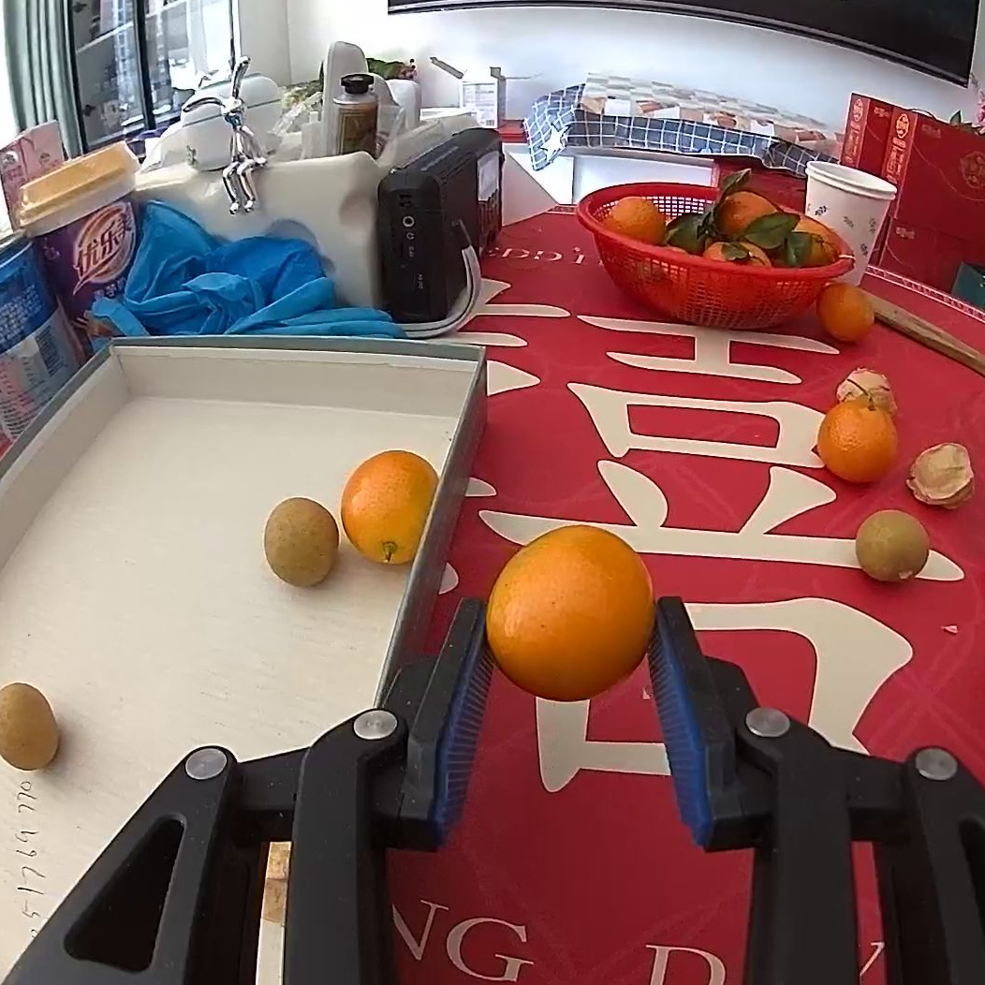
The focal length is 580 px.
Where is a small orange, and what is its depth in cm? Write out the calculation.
Position in the image: (569, 619)
Opposite edges: (497, 663), (644, 565)
Size in pixels = sqrt((644 - 497)**2 + (663 - 565)**2) = 177 px
True size ~ 3.4 cm
Depth = focal length * true size / size in pixels = 580 * 3.4 / 177 = 11.1 cm
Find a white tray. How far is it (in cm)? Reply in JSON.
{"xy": [101, 573], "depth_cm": 16.4}
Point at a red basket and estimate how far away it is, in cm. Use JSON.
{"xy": [694, 289], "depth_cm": 28.4}
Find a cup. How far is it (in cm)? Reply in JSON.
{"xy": [850, 200], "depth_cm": 33.8}
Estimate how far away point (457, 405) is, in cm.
23.4
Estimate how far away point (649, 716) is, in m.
0.149
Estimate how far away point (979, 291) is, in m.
1.025
